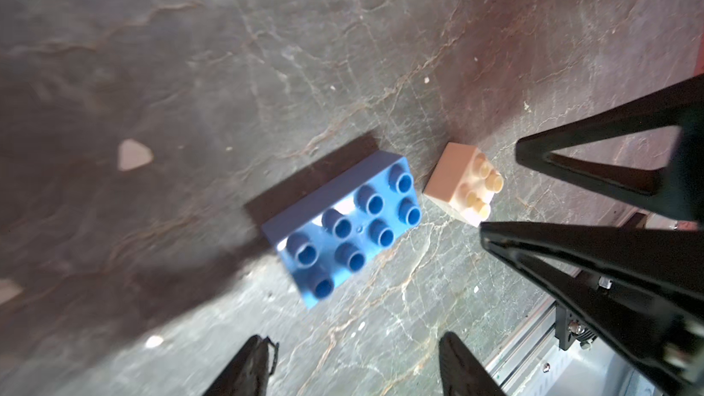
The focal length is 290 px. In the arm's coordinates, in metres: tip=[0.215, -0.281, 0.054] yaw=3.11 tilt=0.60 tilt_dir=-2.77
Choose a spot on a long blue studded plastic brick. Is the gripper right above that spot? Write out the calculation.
Long blue studded plastic brick: at (331, 232)
Where the gripper would land: (301, 283)
Gap right in the image ~ 0.004 m
Gap up in the image ~ 0.030 m
Image right, in the arm's axes = (cos(yaw), sin(yaw)) = (cos(3.11), sin(3.11)) = (-1.000, 0.032)
Image up, in the arm's axes = (-sin(yaw), cos(yaw)) = (-0.032, -1.000)
Move = gap right * image right + gap up * image up = 0.004 * (-1.000, 0.032) + 0.030 * (-0.032, -1.000) = (-0.005, -0.030) m
New position = tip + move = (0.215, -0.281) + (-0.005, -0.030) = (0.210, -0.311) m
Length of the move = sqrt((-0.005)**2 + (-0.030)**2) = 0.030 m
Lined up (within 0.02 m)? 0.030 >= 0.02, so no
